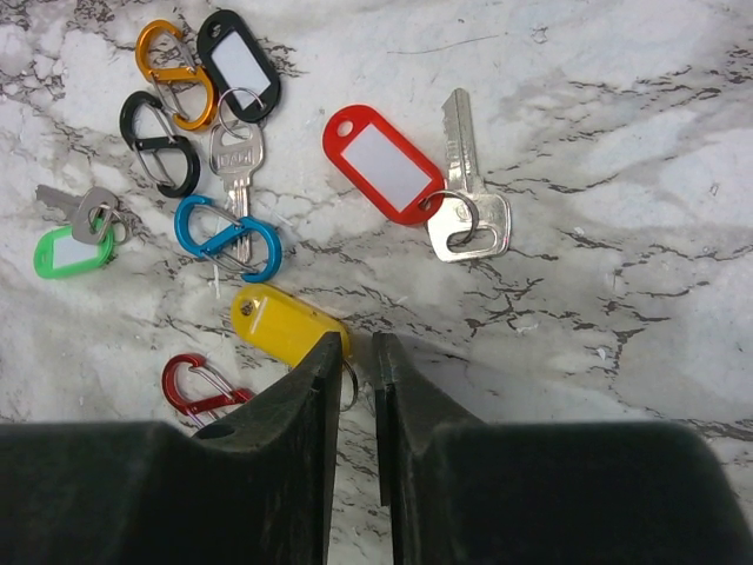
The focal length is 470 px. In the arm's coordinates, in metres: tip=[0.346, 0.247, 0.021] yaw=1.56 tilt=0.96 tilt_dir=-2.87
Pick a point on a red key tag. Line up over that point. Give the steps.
Red key tag: at (382, 163)
Going straight down, the gripper lands at: (366, 339)
Error right in the image ≈ 0.009 m
Error up in the image ≈ 0.057 m
Image right, in the arm's axes = (cos(yaw), sin(yaw)) = (cos(1.56), sin(1.56)) = (0.011, 1.000)
Image up, in the arm's axes = (-sin(yaw), cos(yaw)) = (-1.000, 0.011)
Move = error right × image right + error up × image up = 0.009 × (0.011, 1.000) + 0.057 × (-1.000, 0.011) = (-0.057, 0.010) m
Target = tip + move = (0.346, 0.247) + (-0.057, 0.010) = (0.289, 0.257) m
Distance to move = √((-0.057)² + 0.010²) = 0.058 m
Lined up before the move (within 0.02 m)? 0.058 ≥ 0.02, so no
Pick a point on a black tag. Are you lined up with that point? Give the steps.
Black tag: at (238, 61)
Going straight down, the gripper lands at: (366, 339)
Error right in the image ≈ -0.047 m
Error up in the image ≈ 0.100 m
Image right, in the arm's axes = (cos(yaw), sin(yaw)) = (cos(1.56), sin(1.56)) = (0.011, 1.000)
Image up, in the arm's axes = (-sin(yaw), cos(yaw)) = (-1.000, 0.011)
Move = error right × image right + error up × image up = -0.047 × (0.011, 1.000) + 0.100 × (-1.000, 0.011) = (-0.101, -0.046) m
Target = tip + move = (0.346, 0.247) + (-0.101, -0.046) = (0.245, 0.201) m
Distance to move = √((-0.101)² + (-0.046)²) = 0.111 m
Lined up (within 0.02 m)? 0.111 ≥ 0.02, so no
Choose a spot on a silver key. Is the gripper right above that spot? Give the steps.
Silver key: at (467, 200)
Going straight down, the gripper lands at: (366, 339)
Error right in the image ≈ 0.036 m
Error up in the image ≈ 0.042 m
Image right, in the arm's axes = (cos(yaw), sin(yaw)) = (cos(1.56), sin(1.56)) = (0.011, 1.000)
Image up, in the arm's axes = (-sin(yaw), cos(yaw)) = (-1.000, 0.011)
Move = error right × image right + error up × image up = 0.036 × (0.011, 1.000) + 0.042 × (-1.000, 0.011) = (-0.042, 0.036) m
Target = tip + move = (0.346, 0.247) + (-0.042, 0.036) = (0.304, 0.283) m
Distance to move = √((-0.042)² + 0.036²) = 0.055 m
Lined up (within 0.02 m)? 0.055 ≥ 0.02, so no
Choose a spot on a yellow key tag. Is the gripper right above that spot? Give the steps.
Yellow key tag: at (286, 324)
Going straight down, the gripper lands at: (366, 339)
Error right in the image ≈ -0.027 m
Error up in the image ≈ 0.005 m
Image right, in the arm's axes = (cos(yaw), sin(yaw)) = (cos(1.56), sin(1.56)) = (0.011, 1.000)
Image up, in the arm's axes = (-sin(yaw), cos(yaw)) = (-1.000, 0.011)
Move = error right × image right + error up × image up = -0.027 × (0.011, 1.000) + 0.005 × (-1.000, 0.011) = (-0.005, -0.027) m
Target = tip + move = (0.346, 0.247) + (-0.005, -0.027) = (0.341, 0.220) m
Distance to move = √((-0.005)² + (-0.027)²) = 0.027 m
Lined up (within 0.02 m)? 0.027 ≥ 0.02, so no
